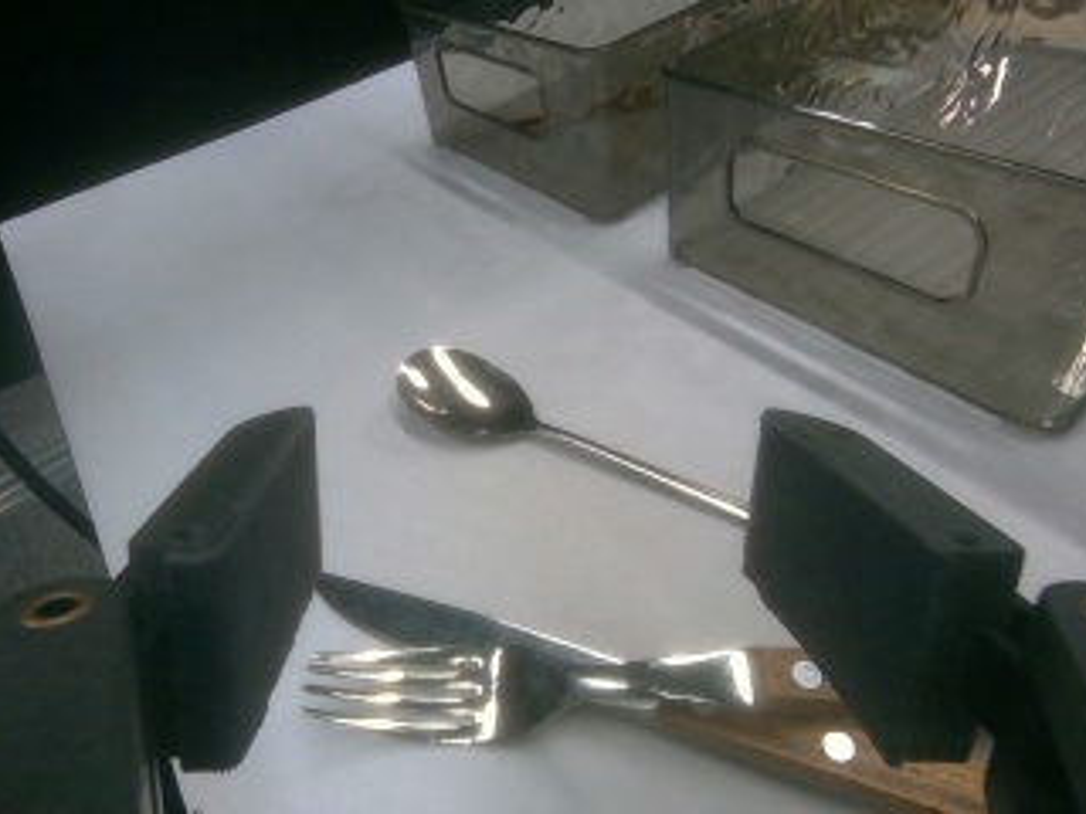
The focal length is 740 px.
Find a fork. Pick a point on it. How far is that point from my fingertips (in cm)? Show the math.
Where the fingertips would meet: at (525, 450), depth: about 11.2 cm
Fork: at (466, 696), depth: about 18.4 cm
Forward = object depth - fingertip depth = 18.4 - 11.2 = 7.2 cm
Right of the fingertips: about -0.9 cm
Down from the fingertips: about 6.6 cm
Straight-line distance = sqrt(forward^2 + right^2 + down^2) = sqrt(7.2^2 + (-0.9)^2 + 6.6^2) = 9.8 cm
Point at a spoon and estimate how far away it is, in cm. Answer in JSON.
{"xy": [470, 398], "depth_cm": 25.2}
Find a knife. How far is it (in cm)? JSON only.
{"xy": [799, 737], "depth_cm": 15.6}
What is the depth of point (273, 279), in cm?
34.5
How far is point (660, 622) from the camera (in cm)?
19.2
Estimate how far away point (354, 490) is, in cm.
24.4
